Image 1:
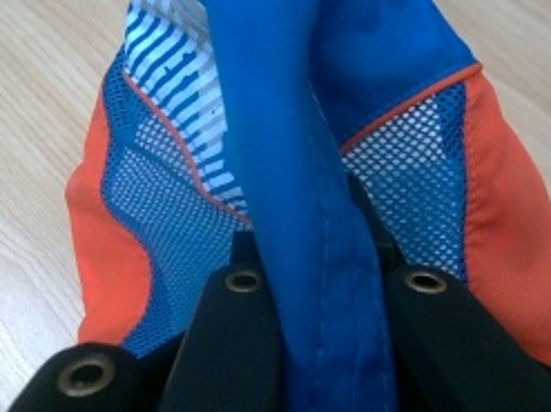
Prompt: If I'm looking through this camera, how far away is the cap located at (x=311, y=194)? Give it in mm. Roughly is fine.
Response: 75

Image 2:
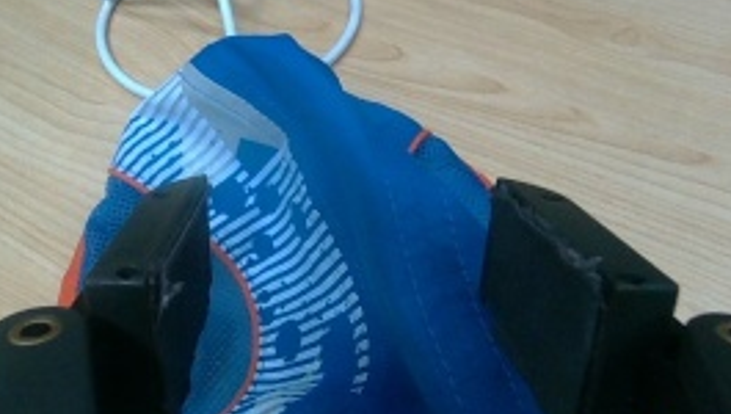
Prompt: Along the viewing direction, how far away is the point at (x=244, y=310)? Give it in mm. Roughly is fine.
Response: 182

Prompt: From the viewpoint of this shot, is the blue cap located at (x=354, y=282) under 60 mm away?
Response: Nope.

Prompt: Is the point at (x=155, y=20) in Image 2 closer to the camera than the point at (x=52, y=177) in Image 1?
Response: Nope.

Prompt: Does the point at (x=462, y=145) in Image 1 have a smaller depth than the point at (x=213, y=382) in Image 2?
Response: Yep.

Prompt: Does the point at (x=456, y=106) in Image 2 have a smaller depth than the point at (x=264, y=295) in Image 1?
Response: Nope.

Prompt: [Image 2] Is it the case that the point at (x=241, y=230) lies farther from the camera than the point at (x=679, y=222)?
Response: Nope.

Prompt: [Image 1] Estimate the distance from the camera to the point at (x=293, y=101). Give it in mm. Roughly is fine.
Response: 77

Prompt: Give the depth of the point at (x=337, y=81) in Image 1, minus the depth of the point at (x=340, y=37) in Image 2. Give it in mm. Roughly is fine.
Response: -187

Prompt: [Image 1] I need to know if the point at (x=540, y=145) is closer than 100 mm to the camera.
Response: Nope.

